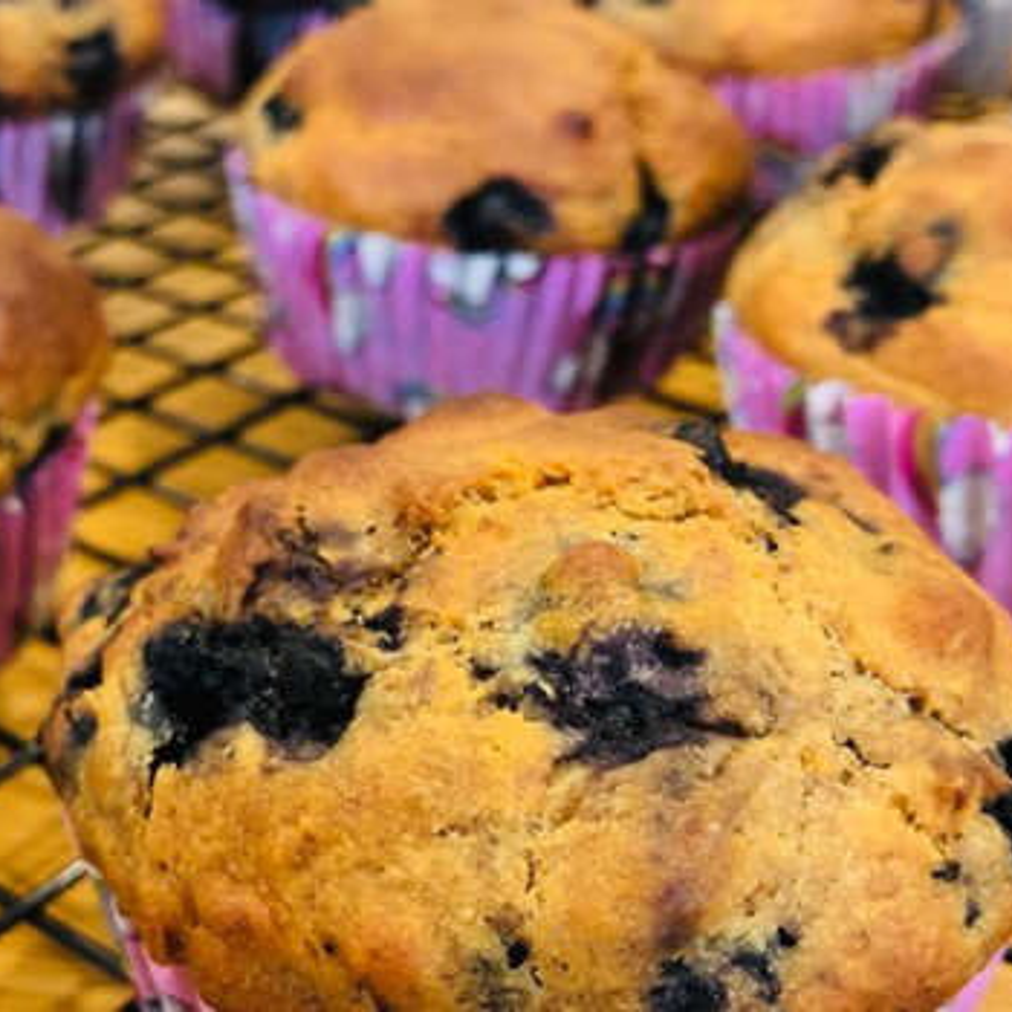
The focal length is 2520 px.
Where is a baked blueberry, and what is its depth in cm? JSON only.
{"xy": [250, 686], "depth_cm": 21.0}
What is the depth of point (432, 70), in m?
0.31
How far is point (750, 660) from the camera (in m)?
0.20
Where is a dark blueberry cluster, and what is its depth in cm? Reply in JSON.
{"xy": [620, 695], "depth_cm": 20.2}
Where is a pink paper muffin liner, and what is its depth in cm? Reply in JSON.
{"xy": [472, 310], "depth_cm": 30.6}
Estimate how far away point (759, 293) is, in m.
0.28
